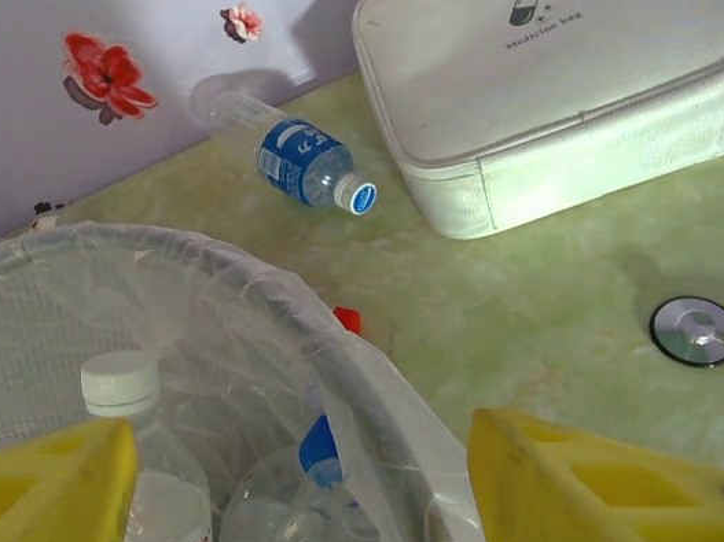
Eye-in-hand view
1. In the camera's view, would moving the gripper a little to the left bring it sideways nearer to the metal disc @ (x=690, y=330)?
no
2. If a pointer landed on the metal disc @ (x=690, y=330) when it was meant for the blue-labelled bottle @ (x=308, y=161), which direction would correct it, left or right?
left
